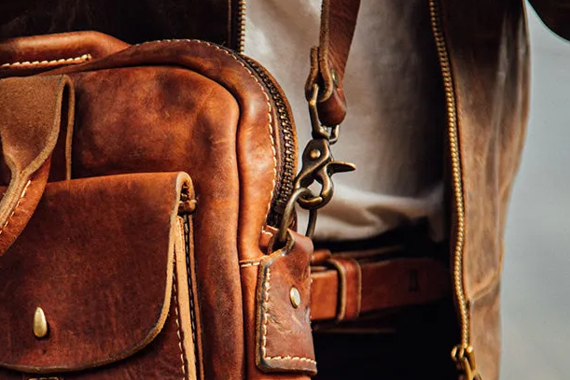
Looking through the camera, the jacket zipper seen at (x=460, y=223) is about 1.16 meters away.
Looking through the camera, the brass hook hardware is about 1.04 meters away.
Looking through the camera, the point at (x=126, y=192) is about 1.01 meters away.
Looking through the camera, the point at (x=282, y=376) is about 1.00 meters away.
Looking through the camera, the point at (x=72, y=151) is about 1.05 meters away.
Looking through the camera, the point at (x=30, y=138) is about 1.03 meters away.
